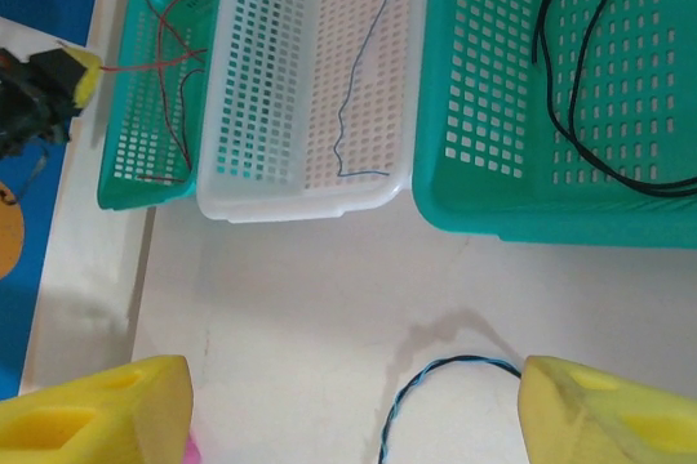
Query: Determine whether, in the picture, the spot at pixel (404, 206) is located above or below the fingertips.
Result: Above
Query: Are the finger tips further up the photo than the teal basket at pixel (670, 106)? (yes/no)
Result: No
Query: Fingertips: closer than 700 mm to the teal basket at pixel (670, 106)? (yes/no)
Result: Yes
